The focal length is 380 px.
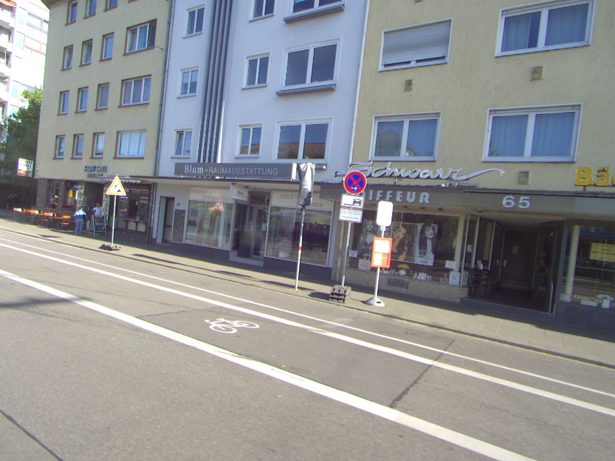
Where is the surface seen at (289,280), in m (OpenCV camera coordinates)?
(-0.62, 1.58, 12.43)

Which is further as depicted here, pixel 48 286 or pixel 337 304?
pixel 337 304

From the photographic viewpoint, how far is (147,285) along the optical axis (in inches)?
349

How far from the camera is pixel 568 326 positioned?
9720mm

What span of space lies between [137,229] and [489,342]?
56.2 ft

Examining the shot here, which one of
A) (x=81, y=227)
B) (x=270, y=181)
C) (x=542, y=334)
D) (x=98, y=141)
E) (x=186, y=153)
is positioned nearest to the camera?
(x=542, y=334)

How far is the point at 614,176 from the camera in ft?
31.9

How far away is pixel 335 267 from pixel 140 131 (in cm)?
1315

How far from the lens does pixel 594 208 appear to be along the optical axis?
8672 millimetres

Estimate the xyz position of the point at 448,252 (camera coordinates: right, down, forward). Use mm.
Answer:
(5256, 796, 14350)

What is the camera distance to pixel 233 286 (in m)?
10.3

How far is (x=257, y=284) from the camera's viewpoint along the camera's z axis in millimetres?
11023

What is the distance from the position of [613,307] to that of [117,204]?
21.7 meters

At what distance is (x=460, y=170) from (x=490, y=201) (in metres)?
1.09

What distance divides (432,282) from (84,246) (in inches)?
552

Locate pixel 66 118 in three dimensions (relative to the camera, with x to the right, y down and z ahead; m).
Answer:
(-15.05, -6.75, 23.40)

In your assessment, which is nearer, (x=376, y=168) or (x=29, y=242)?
(x=376, y=168)

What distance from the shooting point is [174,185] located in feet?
58.6

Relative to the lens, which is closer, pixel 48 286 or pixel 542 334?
pixel 48 286

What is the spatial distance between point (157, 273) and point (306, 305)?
4835 millimetres

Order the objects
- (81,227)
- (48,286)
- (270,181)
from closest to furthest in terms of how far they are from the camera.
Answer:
(48,286), (270,181), (81,227)

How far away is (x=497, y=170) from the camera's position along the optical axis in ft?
31.8

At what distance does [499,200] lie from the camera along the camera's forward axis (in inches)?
378
